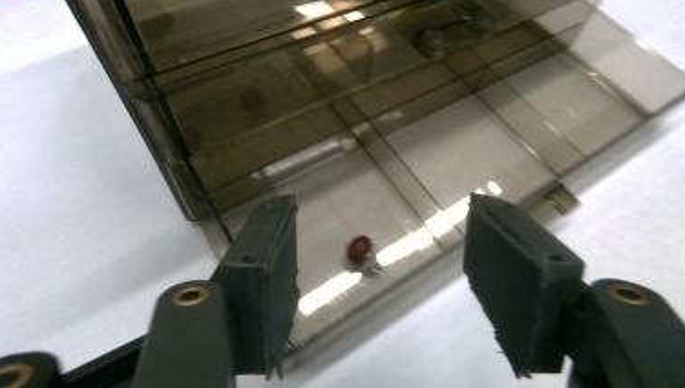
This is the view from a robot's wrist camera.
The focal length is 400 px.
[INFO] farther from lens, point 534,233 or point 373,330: Point 373,330.
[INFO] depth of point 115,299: 5.6 inches.
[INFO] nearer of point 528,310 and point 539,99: Point 528,310.
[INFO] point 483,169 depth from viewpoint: 7.3 inches.
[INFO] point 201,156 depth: 5.2 inches.
